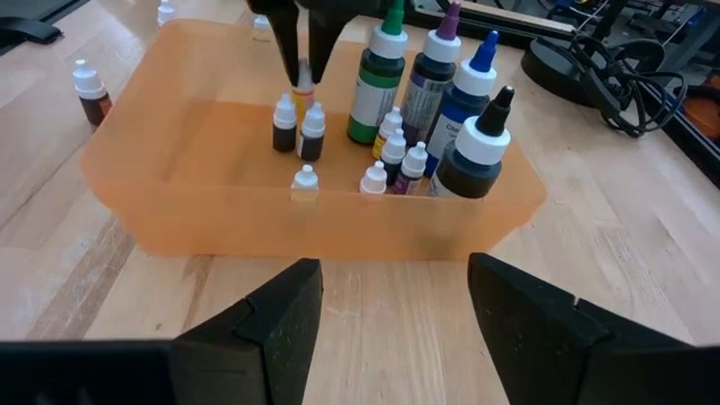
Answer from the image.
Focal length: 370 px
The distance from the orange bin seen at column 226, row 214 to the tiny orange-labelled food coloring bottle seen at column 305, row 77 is 0.14 meters.
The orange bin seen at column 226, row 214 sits 0.19 meters from the camera.
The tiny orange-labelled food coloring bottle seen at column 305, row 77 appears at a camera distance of 0.28 meters.
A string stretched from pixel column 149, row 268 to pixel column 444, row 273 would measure 0.18 meters.
